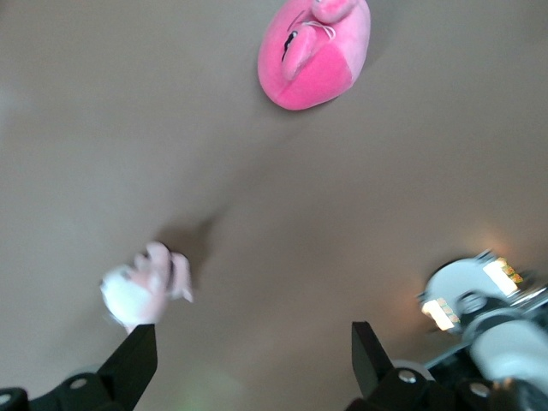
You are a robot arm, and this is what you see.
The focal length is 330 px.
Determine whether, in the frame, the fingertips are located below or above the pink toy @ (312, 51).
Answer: below
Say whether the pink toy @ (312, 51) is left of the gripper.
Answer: no
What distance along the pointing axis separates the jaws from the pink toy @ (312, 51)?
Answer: 11.1 inches
